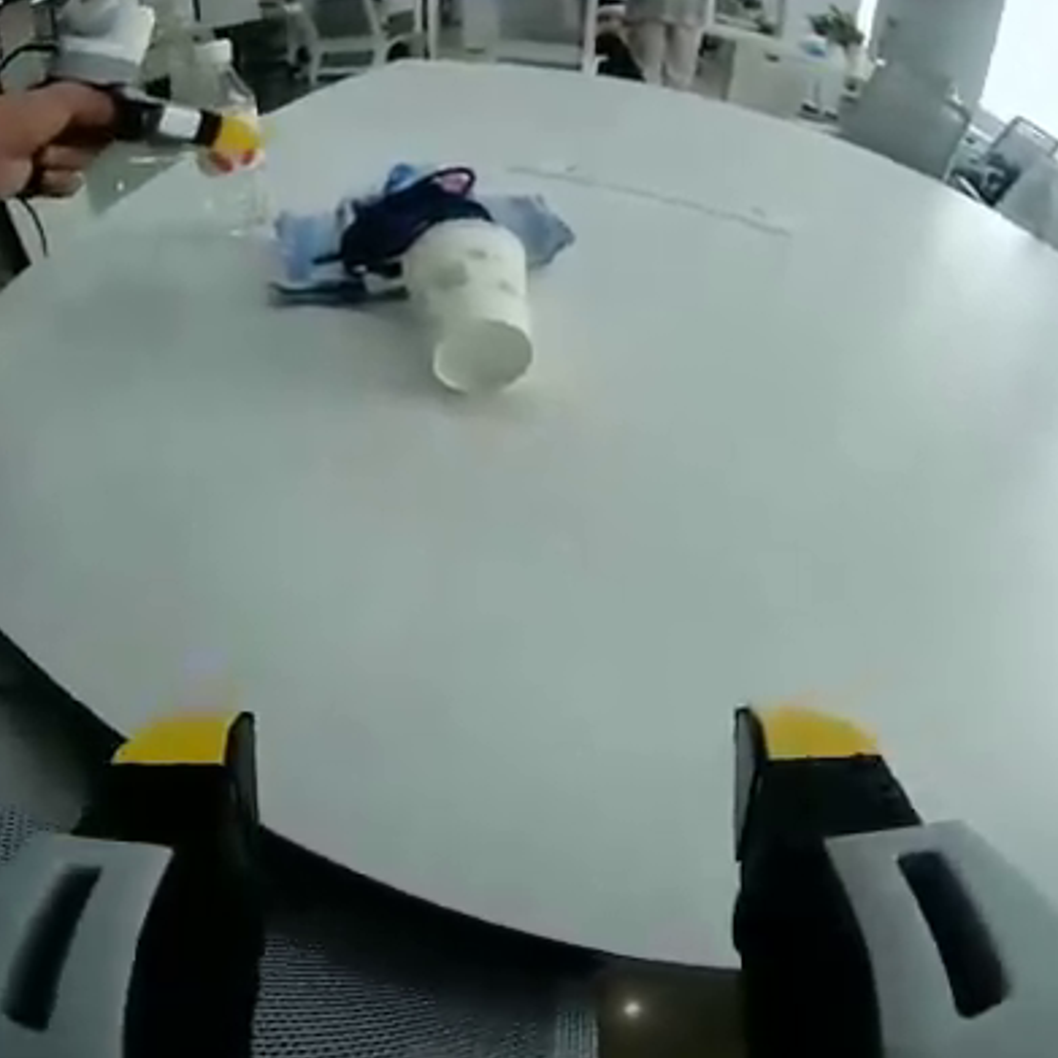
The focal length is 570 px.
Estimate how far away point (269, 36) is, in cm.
246.6
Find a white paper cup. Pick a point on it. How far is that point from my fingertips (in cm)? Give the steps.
Where the fingertips would meet: at (538, 708), depth ≈ 12.8 cm
White paper cup: at (466, 274), depth ≈ 28.1 cm
Forward = object depth - fingertip depth = 28.1 - 12.8 = 15.3 cm
Right of the fingertips ≈ -2.3 cm
Down from the fingertips ≈ -15.8 cm
Total distance = sqrt(forward^2 + right^2 + down^2) = sqrt(15.3^2 + (-2.3)^2 + (-15.8)^2) = 22.1 cm
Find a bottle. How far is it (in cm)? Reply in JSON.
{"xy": [239, 207], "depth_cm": 45.0}
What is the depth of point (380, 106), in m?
0.692
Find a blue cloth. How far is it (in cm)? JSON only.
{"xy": [309, 239], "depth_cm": 38.8}
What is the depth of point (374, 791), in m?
0.179
